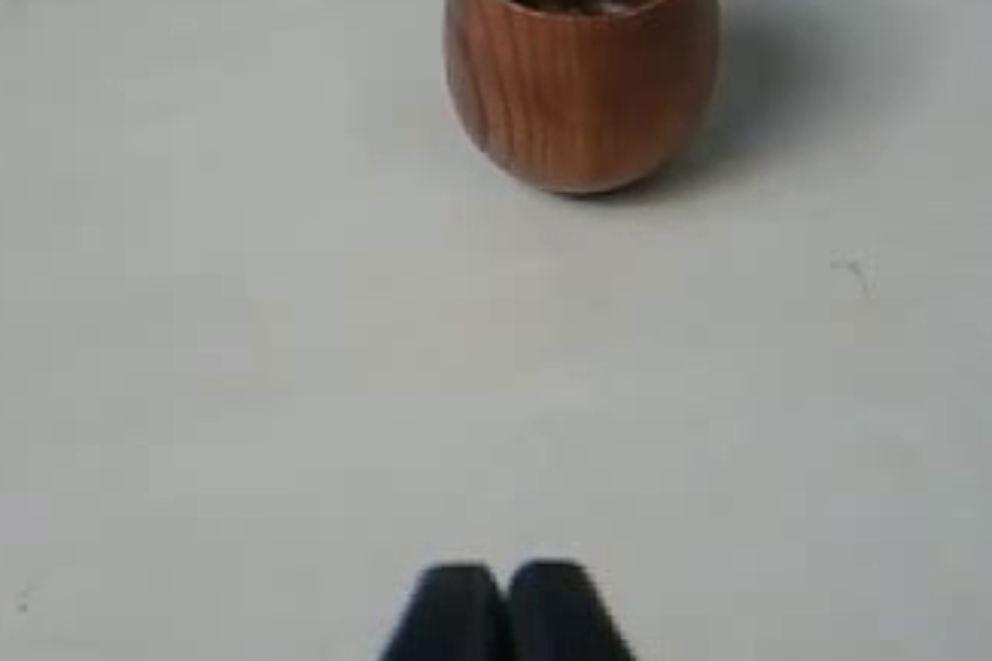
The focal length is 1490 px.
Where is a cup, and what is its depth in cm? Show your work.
Location: (576, 28)
Edges: (445, 19), (719, 19)
Apparent size = 719 - 445 = 274 px
True size ≈ 7.0 cm
Distance = focal length * true size / apparent size = 1490 * 7.0 / 274 = 38.1 cm
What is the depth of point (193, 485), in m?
0.379
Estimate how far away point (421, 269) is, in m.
0.415
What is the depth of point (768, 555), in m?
0.367
